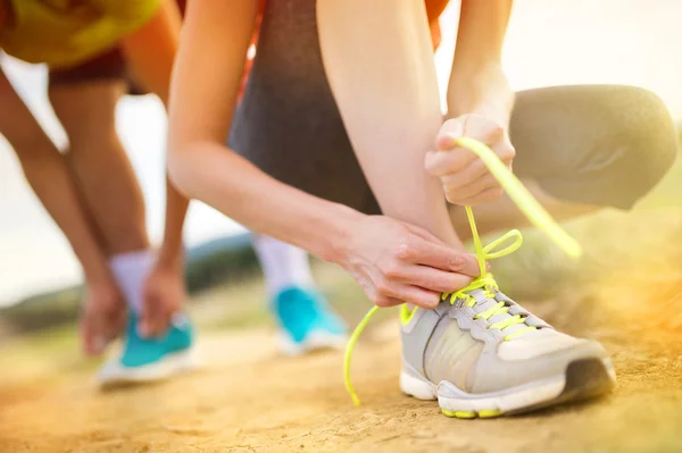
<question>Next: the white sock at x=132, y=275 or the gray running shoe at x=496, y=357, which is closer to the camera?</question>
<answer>the gray running shoe</answer>
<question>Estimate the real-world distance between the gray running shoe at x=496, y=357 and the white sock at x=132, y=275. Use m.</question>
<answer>approx. 1.05 metres</answer>
